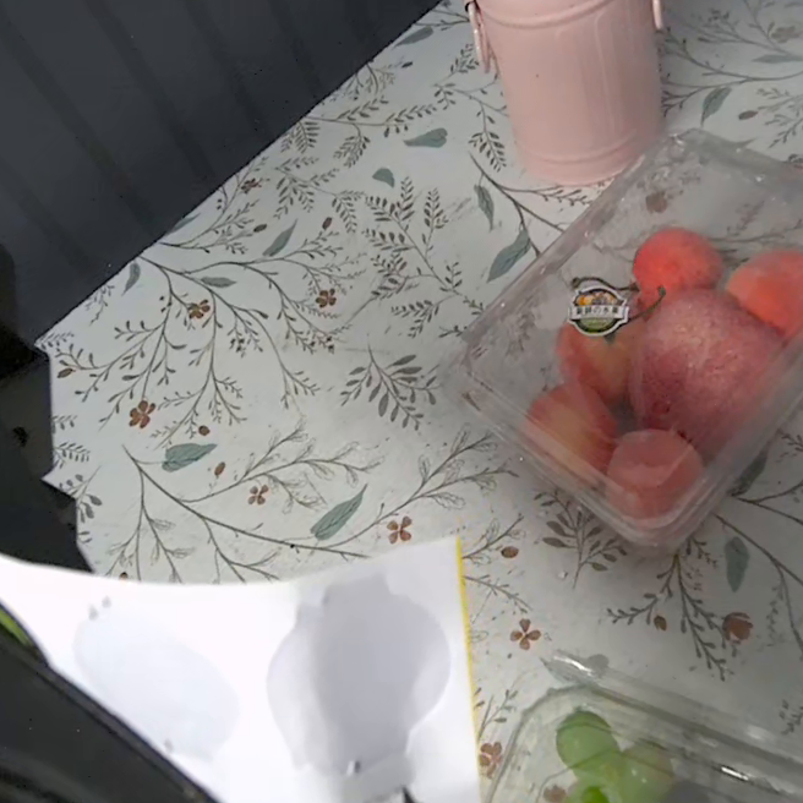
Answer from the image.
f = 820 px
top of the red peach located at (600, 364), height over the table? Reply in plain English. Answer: It reaches 0.062 m.
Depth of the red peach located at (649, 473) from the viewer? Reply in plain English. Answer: About 0.304 m.
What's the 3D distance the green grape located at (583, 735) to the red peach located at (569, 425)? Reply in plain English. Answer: They're about 0.112 m apart.
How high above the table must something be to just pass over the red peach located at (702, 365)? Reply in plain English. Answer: Its top is 0.073 m up.
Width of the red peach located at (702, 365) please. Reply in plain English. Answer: My estimate is 0.057 m.
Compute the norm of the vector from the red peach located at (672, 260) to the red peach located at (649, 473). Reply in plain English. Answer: 0.118 m
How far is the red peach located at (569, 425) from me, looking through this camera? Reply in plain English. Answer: I'd estimate 0.330 m.
